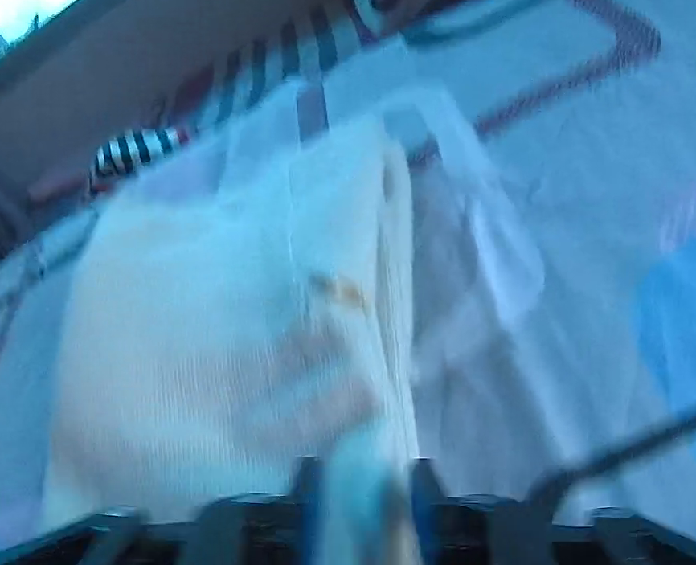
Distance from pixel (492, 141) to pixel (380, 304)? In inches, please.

5.4 in

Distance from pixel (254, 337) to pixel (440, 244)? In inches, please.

3.8 in

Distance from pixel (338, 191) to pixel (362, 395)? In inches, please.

4.7 in

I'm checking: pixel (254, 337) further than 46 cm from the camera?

nope

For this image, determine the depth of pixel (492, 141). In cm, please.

31.2 cm

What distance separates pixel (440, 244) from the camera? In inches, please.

10.8 in

